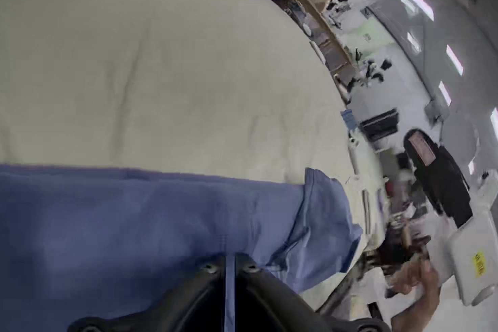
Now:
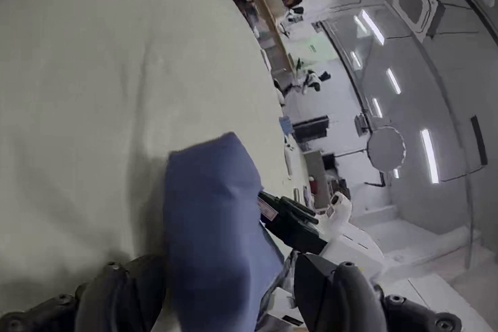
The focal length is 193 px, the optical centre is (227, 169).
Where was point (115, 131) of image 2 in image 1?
[93, 124]
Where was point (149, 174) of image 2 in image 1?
moved
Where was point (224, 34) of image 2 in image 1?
[254, 25]
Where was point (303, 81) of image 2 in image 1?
[365, 74]
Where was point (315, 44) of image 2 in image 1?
[369, 31]
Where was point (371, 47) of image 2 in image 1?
[424, 26]
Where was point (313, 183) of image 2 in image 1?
[388, 185]
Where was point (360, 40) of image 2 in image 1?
[412, 20]
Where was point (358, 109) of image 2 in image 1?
[425, 97]
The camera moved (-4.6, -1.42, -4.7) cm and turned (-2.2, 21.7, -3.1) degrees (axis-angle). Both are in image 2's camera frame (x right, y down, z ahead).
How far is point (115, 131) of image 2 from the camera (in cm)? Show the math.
Same point in image 1: (93, 124)
Lens distortion: too large to triangulate
Depth by eye: about 11.2 cm
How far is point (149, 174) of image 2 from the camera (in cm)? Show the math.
Same point in image 1: it moved, so can't triangulate
Depth by eye: about 13.2 cm
